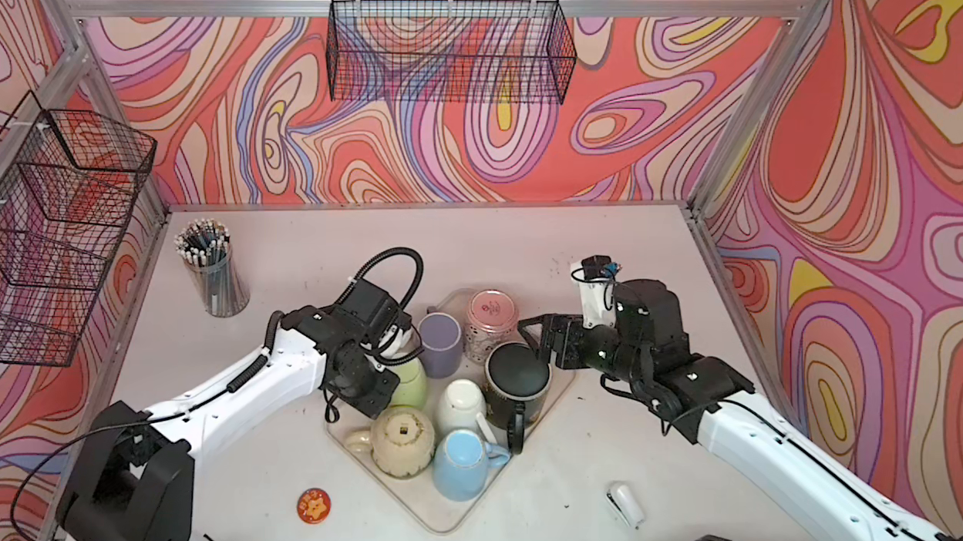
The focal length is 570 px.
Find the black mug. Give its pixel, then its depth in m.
(515, 391), 0.826 m
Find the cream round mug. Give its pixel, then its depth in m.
(404, 441), 0.811 m
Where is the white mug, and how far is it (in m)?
(461, 404), 0.822 m
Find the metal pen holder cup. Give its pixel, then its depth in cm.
(222, 290), 100.8 cm
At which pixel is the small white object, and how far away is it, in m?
(619, 494), 0.818 m
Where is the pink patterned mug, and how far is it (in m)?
(490, 314), 0.919 m
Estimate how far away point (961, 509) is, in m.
0.682
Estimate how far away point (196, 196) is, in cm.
124.8
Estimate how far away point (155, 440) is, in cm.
46.0
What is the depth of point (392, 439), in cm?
81.2
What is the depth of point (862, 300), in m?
0.822
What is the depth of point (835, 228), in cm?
87.9
